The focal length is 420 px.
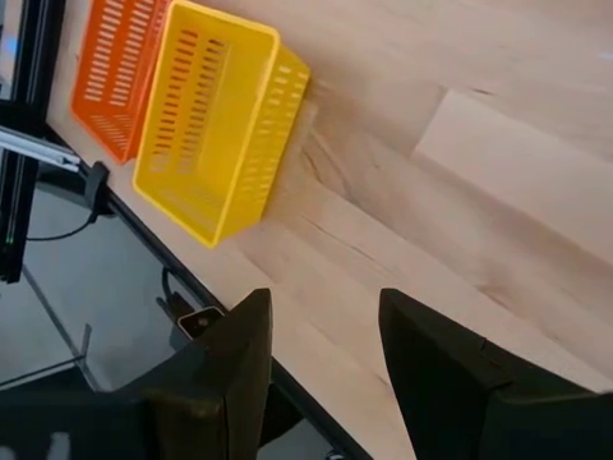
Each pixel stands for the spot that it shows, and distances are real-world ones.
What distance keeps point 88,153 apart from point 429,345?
523 millimetres

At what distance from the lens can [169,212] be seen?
0.32 m

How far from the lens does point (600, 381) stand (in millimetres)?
217

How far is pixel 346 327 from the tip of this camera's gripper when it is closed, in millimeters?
203

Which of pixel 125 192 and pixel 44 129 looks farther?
pixel 44 129

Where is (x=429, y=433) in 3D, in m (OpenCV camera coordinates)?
(0.023, 0.039, 0.078)

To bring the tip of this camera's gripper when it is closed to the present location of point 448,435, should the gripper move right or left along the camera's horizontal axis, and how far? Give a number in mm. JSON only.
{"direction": "right", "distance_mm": 18}

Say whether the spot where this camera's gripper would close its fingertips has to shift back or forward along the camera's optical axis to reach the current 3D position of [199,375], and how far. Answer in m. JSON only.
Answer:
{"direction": "back", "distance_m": 0.049}

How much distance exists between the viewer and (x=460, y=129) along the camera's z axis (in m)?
0.25

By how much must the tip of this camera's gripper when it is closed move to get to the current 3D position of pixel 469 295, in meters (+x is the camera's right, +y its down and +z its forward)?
(0.091, 0.020, 0.142)

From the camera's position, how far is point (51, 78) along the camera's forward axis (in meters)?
0.54

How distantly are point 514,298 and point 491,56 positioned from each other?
0.447ft

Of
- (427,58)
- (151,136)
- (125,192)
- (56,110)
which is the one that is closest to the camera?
(427,58)

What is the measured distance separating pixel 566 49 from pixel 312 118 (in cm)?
15.8

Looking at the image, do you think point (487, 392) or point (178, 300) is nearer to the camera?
point (487, 392)

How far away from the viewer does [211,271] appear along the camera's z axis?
38.5 cm

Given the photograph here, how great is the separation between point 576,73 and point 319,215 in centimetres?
17.3

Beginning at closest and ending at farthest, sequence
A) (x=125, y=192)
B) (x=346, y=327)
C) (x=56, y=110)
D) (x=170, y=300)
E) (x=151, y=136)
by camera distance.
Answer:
(x=346, y=327) → (x=151, y=136) → (x=170, y=300) → (x=125, y=192) → (x=56, y=110)

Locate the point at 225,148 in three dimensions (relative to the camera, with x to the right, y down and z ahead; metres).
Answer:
(-0.070, -0.070, 0.356)

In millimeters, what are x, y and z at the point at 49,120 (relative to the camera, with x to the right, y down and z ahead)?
(-352, -149, 553)

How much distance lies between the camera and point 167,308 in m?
0.36

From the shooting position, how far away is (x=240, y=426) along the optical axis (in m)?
0.07

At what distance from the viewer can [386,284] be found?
0.28m

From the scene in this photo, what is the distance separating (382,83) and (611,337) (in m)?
0.19

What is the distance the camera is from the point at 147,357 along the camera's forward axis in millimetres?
1858

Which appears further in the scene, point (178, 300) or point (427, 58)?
point (178, 300)

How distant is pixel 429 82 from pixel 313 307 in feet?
0.58
